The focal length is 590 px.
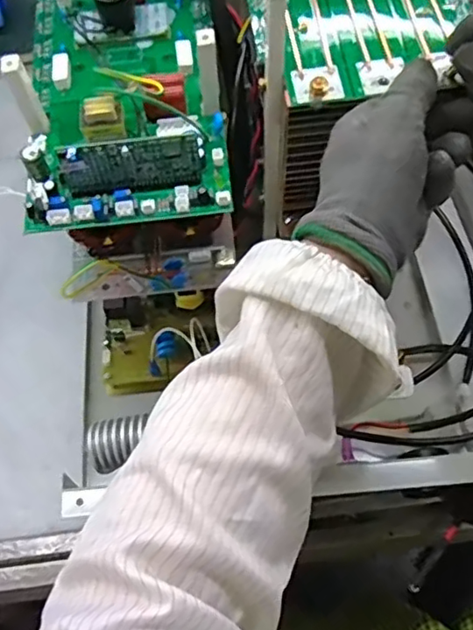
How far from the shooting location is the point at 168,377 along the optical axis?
1.698 feet

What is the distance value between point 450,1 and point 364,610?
2.578 feet

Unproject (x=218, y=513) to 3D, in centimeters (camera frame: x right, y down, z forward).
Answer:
(-0.8, 8.8, 25.6)

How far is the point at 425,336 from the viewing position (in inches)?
21.32

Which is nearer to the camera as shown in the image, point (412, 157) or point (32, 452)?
point (412, 157)

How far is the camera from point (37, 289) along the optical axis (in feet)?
2.065

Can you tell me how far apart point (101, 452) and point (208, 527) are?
0.430 feet

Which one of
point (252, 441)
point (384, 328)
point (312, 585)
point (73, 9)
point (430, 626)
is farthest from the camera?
point (312, 585)

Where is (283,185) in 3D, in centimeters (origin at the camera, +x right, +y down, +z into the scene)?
(3.6, -9.8, 45.8)

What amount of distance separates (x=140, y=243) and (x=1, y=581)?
298 mm

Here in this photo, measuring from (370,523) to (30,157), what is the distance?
380 mm

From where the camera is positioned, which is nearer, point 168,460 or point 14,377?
point 168,460

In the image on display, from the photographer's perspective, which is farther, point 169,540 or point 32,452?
point 32,452

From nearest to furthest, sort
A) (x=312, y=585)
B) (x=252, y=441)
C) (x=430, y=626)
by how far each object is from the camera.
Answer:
(x=252, y=441) → (x=430, y=626) → (x=312, y=585)

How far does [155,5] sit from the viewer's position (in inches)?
16.48

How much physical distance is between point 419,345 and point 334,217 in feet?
0.879

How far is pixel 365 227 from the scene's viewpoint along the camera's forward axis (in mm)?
309

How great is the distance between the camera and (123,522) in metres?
0.254

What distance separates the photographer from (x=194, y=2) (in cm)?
42.7

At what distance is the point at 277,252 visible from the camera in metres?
0.303

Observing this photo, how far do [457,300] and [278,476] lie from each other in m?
0.377

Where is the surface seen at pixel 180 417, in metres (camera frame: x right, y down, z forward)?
(-0.027, 0.049, 0.278)

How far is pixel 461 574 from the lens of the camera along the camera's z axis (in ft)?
2.106
